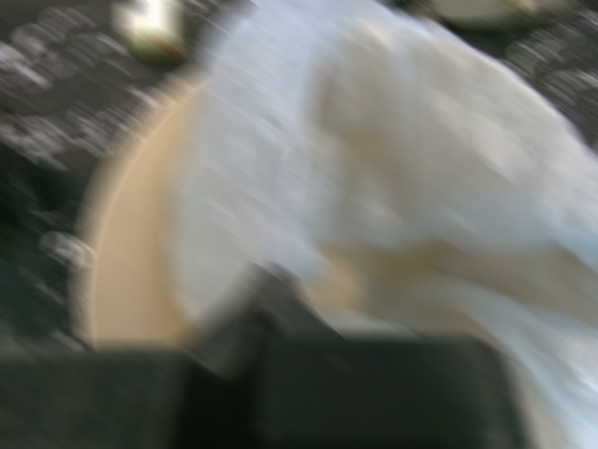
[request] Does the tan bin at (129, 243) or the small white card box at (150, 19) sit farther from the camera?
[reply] small white card box
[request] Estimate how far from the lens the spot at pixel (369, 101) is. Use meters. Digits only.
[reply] 0.219
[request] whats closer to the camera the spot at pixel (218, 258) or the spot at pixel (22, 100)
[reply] spot at pixel (218, 258)
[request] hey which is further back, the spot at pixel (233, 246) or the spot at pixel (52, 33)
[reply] spot at pixel (52, 33)
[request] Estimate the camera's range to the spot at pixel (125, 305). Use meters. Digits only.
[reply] 0.185
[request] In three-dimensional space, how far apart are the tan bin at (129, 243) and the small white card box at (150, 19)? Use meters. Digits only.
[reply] 0.352
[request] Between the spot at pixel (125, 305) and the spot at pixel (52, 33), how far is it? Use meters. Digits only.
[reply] 0.451
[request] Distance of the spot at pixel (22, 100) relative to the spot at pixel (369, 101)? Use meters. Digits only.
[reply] 0.438
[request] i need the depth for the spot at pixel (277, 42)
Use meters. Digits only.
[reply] 0.176
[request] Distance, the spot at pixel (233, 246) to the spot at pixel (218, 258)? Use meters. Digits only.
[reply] 0.010
